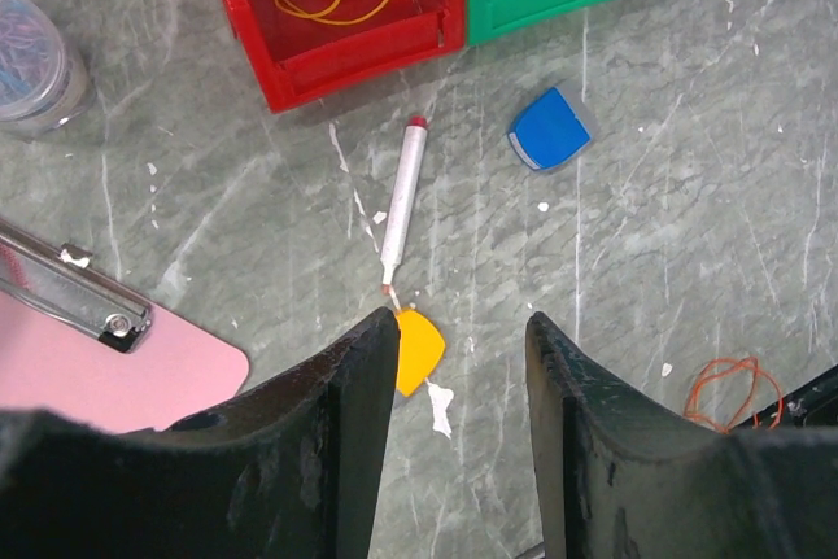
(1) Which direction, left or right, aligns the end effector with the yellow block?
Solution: Easy: left.
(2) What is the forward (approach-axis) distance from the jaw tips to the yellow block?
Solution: Approximately 0.089 m.
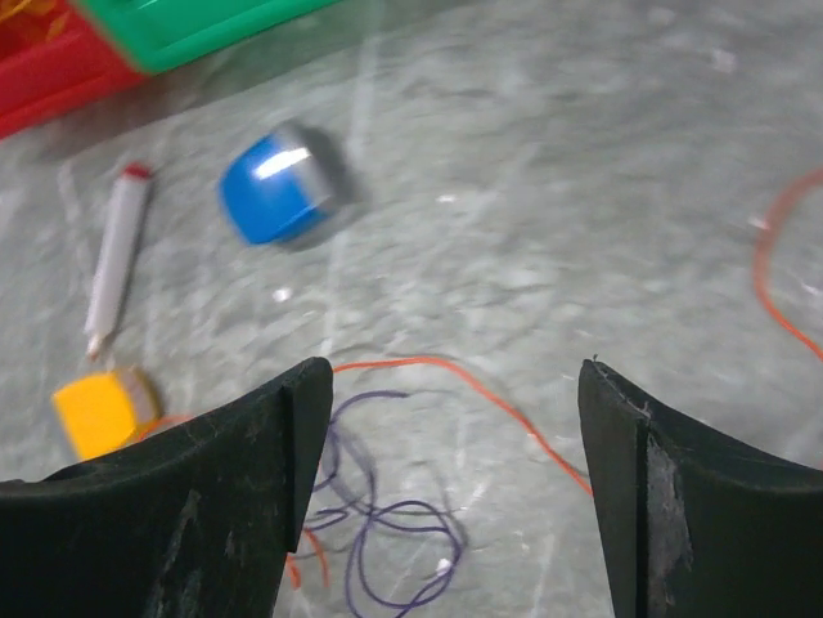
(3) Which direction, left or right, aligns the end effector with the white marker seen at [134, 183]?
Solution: Easy: left.
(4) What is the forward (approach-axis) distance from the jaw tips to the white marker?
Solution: Approximately 0.150 m.
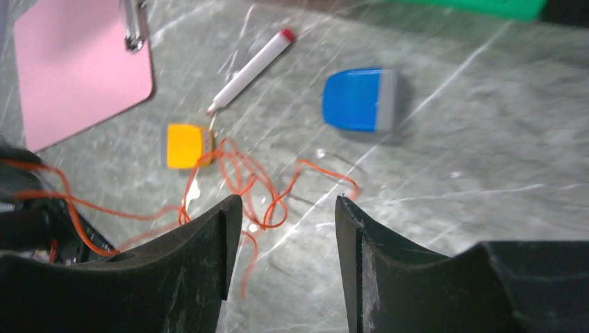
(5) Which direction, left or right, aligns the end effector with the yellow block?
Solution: Easy: left.
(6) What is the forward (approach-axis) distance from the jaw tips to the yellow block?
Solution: Approximately 0.118 m.
